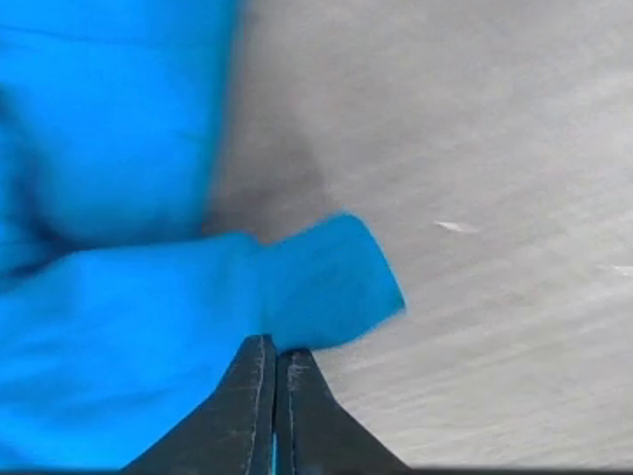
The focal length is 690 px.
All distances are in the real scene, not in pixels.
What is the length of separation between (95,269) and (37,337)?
0.025m

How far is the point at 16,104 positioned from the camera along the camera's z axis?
0.625ft

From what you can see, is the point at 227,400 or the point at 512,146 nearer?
the point at 227,400

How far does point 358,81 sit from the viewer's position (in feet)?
0.628

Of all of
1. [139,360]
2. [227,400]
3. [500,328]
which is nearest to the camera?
[227,400]

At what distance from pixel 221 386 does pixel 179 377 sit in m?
0.072

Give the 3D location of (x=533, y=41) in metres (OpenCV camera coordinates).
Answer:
(0.057, -0.051, 0.184)

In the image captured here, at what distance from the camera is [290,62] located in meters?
0.192

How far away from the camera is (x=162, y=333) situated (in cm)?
17.8

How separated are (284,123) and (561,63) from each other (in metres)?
0.075

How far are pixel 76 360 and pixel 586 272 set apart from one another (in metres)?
0.143

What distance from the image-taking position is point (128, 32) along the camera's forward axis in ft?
0.601

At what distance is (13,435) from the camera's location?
0.592 feet

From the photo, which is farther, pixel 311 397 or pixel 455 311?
pixel 455 311

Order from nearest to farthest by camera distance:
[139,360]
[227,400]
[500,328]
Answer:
1. [227,400]
2. [139,360]
3. [500,328]

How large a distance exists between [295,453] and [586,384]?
146 millimetres

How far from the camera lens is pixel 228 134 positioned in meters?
0.198

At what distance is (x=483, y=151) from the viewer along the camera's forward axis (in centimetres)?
19.2

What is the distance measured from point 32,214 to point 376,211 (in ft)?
0.329

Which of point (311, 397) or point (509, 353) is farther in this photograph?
point (509, 353)

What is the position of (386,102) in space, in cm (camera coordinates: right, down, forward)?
(1.9, -3.7, 19.2)

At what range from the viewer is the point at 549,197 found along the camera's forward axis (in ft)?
0.632

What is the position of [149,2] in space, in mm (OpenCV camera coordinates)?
(-44, -61, 181)
